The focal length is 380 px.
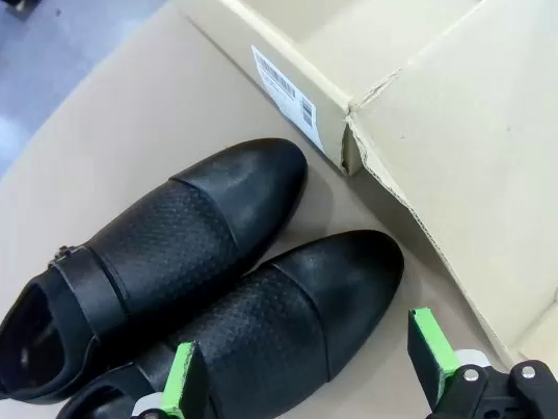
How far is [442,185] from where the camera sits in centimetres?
15.7

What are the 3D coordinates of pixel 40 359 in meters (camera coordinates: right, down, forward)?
(-0.143, 0.089, 0.182)

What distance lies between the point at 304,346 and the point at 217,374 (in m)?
0.053

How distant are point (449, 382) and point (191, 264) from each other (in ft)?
0.523

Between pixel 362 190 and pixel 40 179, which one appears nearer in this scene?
pixel 362 190

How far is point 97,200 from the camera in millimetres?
296

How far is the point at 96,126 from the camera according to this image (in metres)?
0.307

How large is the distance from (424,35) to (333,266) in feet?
0.648

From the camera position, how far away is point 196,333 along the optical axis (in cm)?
19.7

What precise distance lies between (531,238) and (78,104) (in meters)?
0.381

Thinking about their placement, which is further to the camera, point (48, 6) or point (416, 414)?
point (48, 6)

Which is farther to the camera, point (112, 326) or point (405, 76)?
point (112, 326)

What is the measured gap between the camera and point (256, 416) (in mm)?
205

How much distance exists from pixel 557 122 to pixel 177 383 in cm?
22.5

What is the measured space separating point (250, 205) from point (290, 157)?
0.041 meters

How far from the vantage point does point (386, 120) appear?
0.146 m

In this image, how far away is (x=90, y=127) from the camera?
0.308 m

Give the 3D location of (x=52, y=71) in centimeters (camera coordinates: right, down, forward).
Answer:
(-109.8, -67.5, 152.2)

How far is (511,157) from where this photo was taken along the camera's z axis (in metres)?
0.166

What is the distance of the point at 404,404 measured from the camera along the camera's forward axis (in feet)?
0.772

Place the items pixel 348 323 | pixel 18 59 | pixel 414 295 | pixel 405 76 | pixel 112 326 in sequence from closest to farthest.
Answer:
1. pixel 405 76
2. pixel 112 326
3. pixel 348 323
4. pixel 414 295
5. pixel 18 59

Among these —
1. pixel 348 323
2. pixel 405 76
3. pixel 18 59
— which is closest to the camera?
pixel 405 76

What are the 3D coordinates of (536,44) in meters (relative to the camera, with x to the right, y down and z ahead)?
(0.135, -0.087, 0.152)
